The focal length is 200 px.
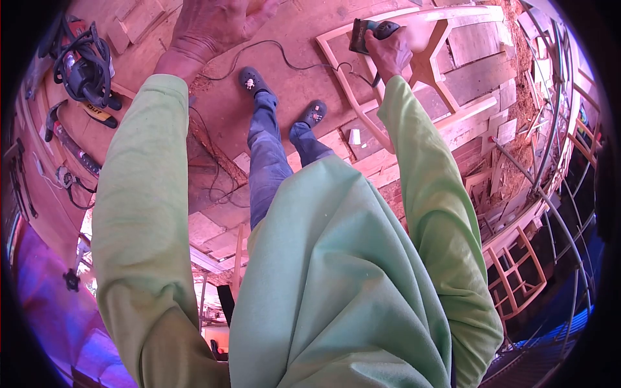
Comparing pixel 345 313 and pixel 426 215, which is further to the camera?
pixel 426 215

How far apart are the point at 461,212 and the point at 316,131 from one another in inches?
43.79

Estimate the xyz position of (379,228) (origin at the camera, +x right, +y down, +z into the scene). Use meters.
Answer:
(0.066, 0.033, 0.175)

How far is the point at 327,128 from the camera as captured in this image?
1.224 m

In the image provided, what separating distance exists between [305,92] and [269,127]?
1.324 feet

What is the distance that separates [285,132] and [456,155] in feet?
5.544

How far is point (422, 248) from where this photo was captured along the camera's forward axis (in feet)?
0.737

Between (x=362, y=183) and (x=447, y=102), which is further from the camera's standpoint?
(x=447, y=102)

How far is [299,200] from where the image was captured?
0.213m

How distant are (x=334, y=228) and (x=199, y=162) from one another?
4.446 feet

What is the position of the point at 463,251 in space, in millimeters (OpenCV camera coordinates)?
(183, 70, 172)

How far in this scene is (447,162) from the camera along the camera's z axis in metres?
0.225

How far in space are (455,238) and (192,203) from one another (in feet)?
6.020

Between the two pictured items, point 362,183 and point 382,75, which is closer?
point 362,183

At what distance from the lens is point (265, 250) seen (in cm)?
16.4

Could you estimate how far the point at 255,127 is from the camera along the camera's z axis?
2.574ft

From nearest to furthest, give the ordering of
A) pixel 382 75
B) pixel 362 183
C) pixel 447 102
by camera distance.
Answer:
pixel 362 183 → pixel 382 75 → pixel 447 102

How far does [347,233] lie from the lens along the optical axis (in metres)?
0.183

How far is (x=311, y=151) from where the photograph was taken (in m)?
0.927

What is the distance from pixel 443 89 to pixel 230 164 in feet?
4.564

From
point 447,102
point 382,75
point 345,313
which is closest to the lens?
point 345,313

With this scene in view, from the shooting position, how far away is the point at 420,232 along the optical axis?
0.238m

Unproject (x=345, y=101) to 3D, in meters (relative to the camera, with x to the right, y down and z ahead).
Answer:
(0.228, -0.561, 1.123)
